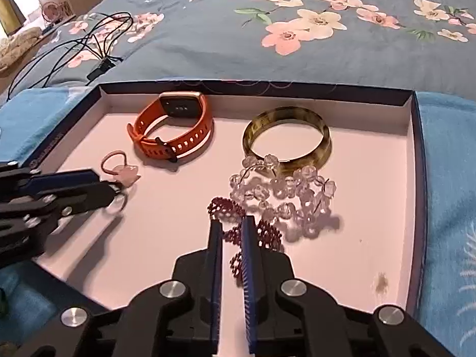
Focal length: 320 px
Prompt: Taking x to grow rightward, would the offset dx = x_object - x_centre for the pink charm be positive or negative?
Response: negative

Prompt: If the photo were mistakenly rotated 180 degrees and then flipped left-to-right, which side of centre would the pink charm be on, left or right?
Response: left

